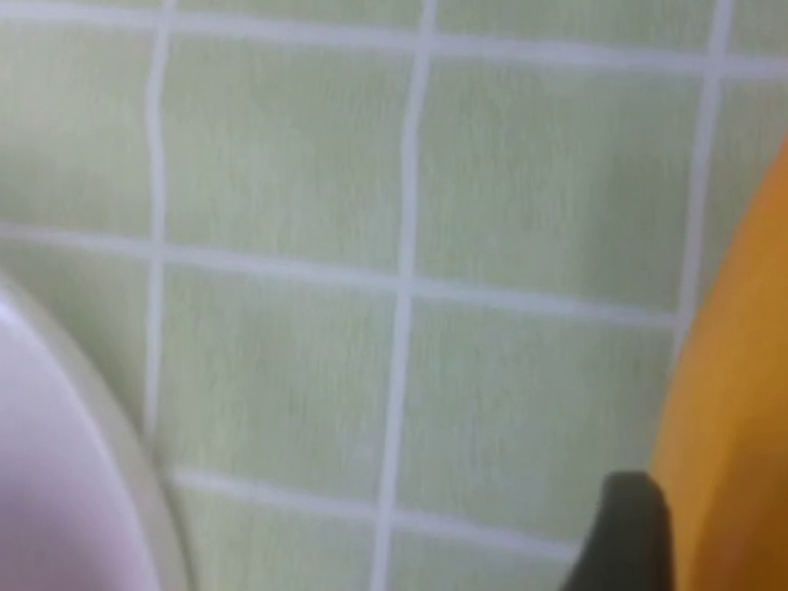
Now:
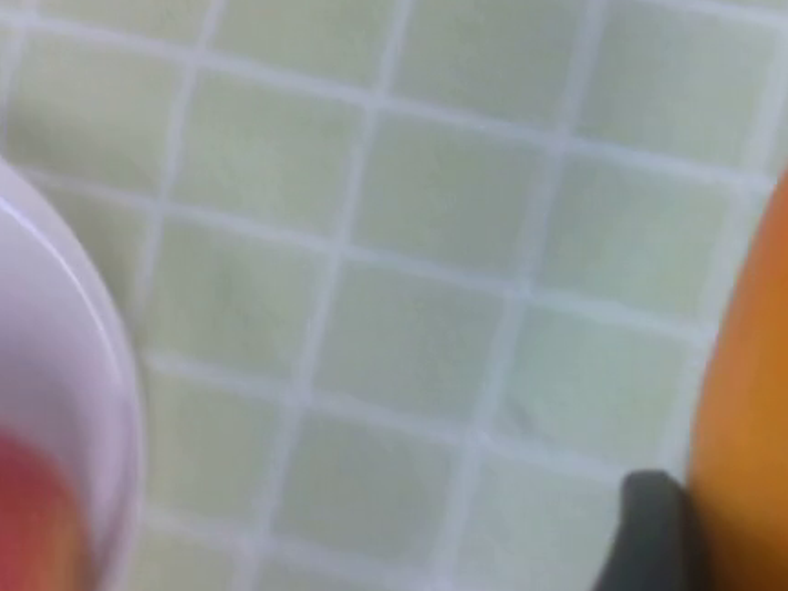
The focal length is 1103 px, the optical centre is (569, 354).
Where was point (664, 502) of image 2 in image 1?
on the gripper
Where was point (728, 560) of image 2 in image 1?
on the gripper
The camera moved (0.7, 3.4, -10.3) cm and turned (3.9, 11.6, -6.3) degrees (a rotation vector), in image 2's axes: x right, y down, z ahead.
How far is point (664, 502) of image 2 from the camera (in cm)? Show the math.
Match in image 1: it moves with the camera, so can't triangulate
Depth ≈ 10.7 cm
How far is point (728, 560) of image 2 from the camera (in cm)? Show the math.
Match in image 1: it moves with the camera, so can't triangulate
Depth ≈ 9.8 cm
